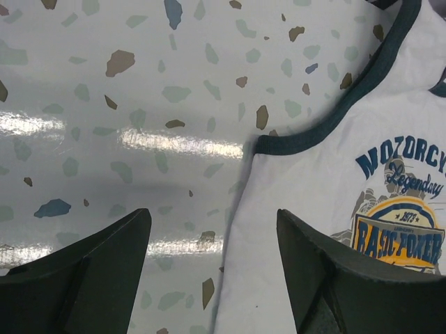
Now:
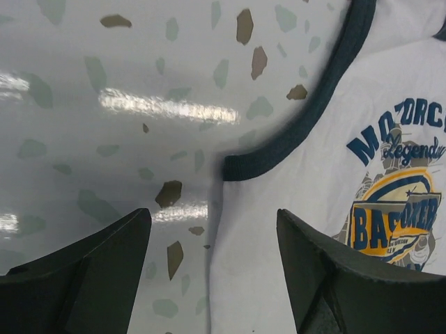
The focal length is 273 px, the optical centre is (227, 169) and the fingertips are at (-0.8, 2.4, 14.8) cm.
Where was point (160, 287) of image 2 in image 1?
[196, 315]
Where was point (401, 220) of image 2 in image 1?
[407, 249]
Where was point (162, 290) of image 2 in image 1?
[197, 317]
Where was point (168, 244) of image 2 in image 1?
[203, 280]
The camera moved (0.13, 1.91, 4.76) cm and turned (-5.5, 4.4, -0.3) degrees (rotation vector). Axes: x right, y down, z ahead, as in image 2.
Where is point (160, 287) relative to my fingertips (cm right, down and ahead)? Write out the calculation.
Match in image 1: (196, 315)
Lens distortion: small
Without the rotation = (196, 315) rotated by (5.5, -4.4, 0.3) degrees = (176, 284)
Disparity in x = 176 - 160 = 16 px
Pixels from centre = 176 - 227 = -51 px
Depth = (focal length * move right - pixels from centre * move ahead) / disparity = (273 * 0.13 - (-51) * 4.76) / 16 = (35.49 - (-242.76)) / 16 = 278.25 / 16 = 17.4 cm
Right of the camera = (x - centre x) * depth / focal length = (160 - 227) * 17.4 / 273 = -4.3 cm
Down from the camera = (y - centre y) * depth / focal length = (287 - 169) * 17.4 / 273 = 7.5 cm
From the fingertips = (right, down, depth) - fingertips = (-4.3, 7.5, 17.4) - (-0.8, 2.4, 14.8) = (-3.5, 5.1, 2.6) cm
Between the fingers? no
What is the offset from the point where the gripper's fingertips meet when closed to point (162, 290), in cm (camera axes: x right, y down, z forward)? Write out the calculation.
Match in image 1: (197, 317)
Lens distortion: small
Without the rotation = (197, 317) rotated by (5.5, -4.4, 0.3) degrees = (177, 286)
Disparity in x = 177 - 162 = 15 px
Pixels from centre = 177 - 227 = -50 px
Depth = (focal length * move right - pixels from centre * move ahead) / disparity = (273 * 0.13 - (-50) * 4.76) / 15 = (35.49 - (-238)) / 15 = 273.49 / 15 = 18.2 cm
Right of the camera = (x - centre x) * depth / focal length = (162 - 227) * 18.2 / 273 = -4.3 cm
Down from the camera = (y - centre y) * depth / focal length = (290 - 169) * 18.2 / 273 = 8.1 cm
From the fingertips = (right, down, depth) - fingertips = (-4.3, 8.1, 18.2) - (-0.8, 2.4, 14.8) = (-3.5, 5.7, 3.4) cm
Between the fingers? no
